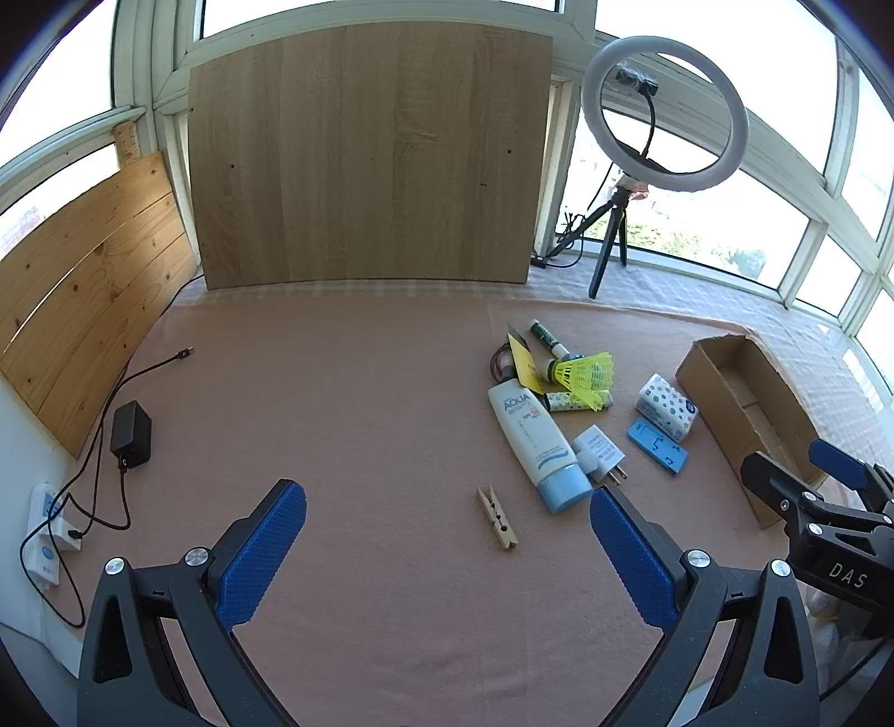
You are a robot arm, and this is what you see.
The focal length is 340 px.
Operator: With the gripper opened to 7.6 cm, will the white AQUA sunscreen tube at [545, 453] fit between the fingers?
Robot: Yes
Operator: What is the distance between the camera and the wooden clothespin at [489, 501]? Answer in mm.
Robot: 287 mm
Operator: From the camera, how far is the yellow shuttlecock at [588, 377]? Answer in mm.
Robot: 348 mm
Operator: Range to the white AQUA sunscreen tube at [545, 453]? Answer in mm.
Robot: 291 mm
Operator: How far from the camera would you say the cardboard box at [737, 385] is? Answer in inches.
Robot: 15.8 in
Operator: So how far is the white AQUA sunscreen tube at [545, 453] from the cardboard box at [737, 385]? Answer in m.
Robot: 0.389 m
